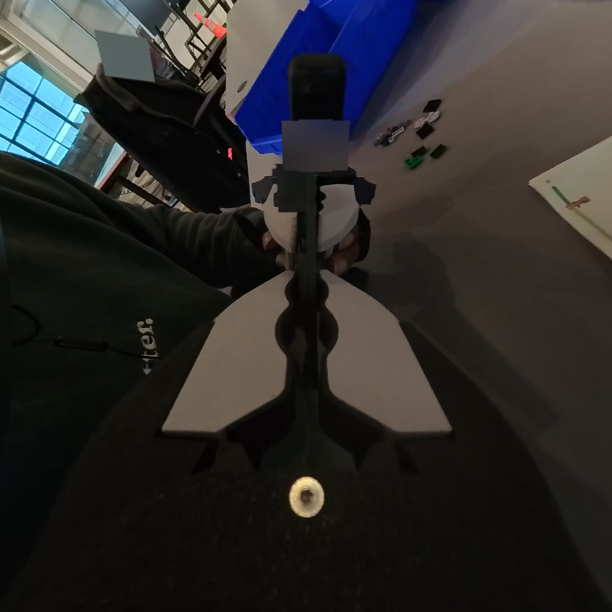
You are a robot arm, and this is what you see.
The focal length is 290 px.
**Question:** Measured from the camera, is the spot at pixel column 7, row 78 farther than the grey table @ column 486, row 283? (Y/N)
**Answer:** Y.

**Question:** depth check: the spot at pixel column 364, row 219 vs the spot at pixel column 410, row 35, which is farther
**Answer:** spot at pixel column 410, row 35

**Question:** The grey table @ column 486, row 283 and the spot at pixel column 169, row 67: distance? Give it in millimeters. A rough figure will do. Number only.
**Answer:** 4845

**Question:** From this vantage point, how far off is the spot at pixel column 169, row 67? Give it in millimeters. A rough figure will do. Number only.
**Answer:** 3543

